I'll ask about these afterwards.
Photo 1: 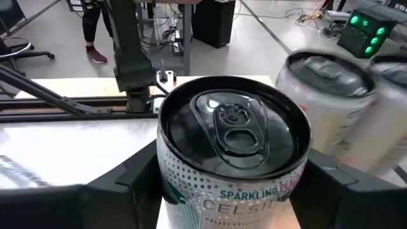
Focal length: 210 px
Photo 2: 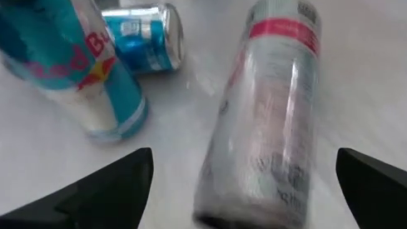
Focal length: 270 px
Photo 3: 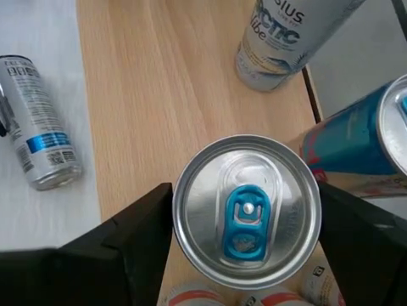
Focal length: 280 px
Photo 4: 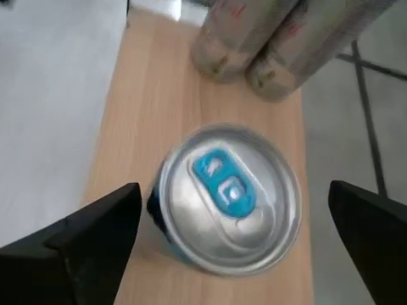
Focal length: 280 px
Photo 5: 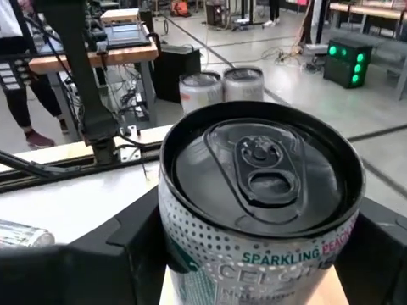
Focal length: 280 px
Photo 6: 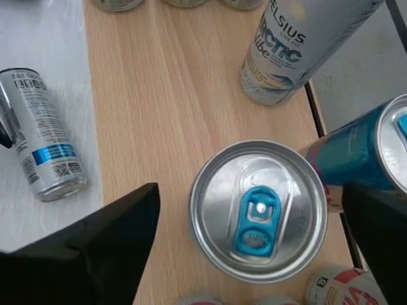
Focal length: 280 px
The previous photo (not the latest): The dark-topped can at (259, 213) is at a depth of sixty-nine millimetres.
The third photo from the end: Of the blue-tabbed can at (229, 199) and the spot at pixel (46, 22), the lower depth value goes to the blue-tabbed can at (229, 199).
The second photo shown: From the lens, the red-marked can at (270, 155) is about one hundred eighteen millimetres away.
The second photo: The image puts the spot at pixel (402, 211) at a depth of seventy-three millimetres.
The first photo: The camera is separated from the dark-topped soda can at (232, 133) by seventy-seven millimetres.
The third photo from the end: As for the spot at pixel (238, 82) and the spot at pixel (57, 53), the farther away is the spot at pixel (57, 53).
